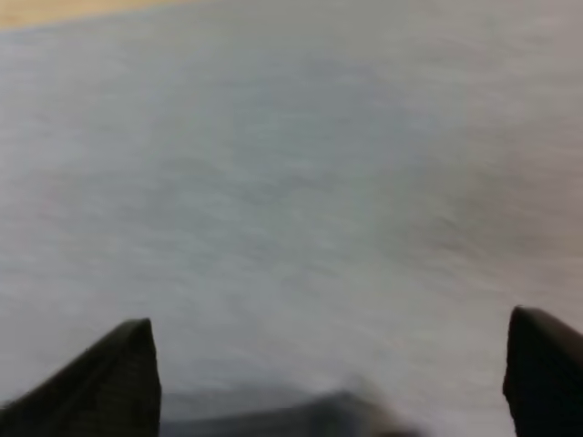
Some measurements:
[request] I need to know: is the spot at <9, 209> nearer the camera than the spot at <500, 283> is? (yes/no)
[reply] No
[request] As seen in the photo, which lies farther from the camera: the spot at <118, 382> or the spot at <165, 170>?
[reply] The spot at <165, 170>
[request] What's the range from the camera to the spot at <497, 281>?
[reply] Around 27.7 cm
[request] how far away is the spot at <311, 234> from the camera in this shot
[reply] Around 31.7 cm
[request] The spot at <471, 77> — depth?
[reply] Around 30.7 cm
[request] How far is the spot at <165, 170> located from the spot at <500, 283>?
[reply] Around 21.6 cm
[request] how far between the spot at <497, 281> and the spot at <311, 234>
[reply] Around 10.3 cm
